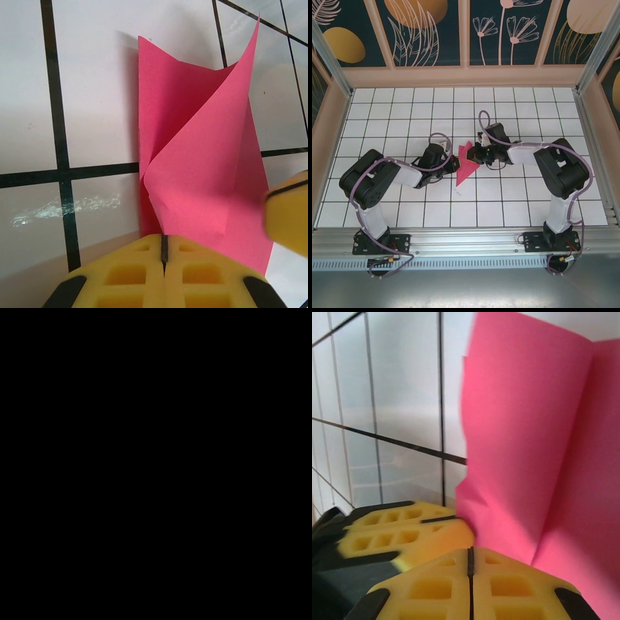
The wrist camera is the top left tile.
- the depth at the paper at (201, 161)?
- Looks like 11.2 cm.
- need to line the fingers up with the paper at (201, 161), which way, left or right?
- Right, judging by the image.
